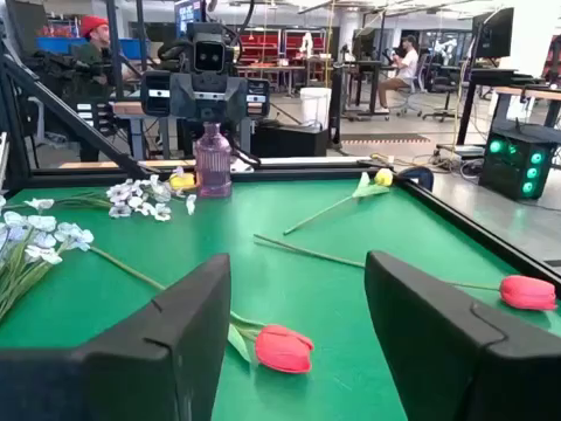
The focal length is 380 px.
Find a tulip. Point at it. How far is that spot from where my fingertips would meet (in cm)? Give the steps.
Where the fingertips would meet: at (293, 273), depth ≈ 10.9 cm
Tulip: at (283, 345), depth ≈ 29.8 cm
Forward = object depth - fingertip depth = 29.8 - 10.9 = 18.9 cm
Right of the fingertips ≈ 1.1 cm
Down from the fingertips ≈ 8.9 cm
Distance = √(forward² + right² + down²) = √(18.9² + 1.1² + 8.9²) = 20.9 cm
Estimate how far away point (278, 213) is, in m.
0.605
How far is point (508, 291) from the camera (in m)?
0.386
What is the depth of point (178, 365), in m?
0.062
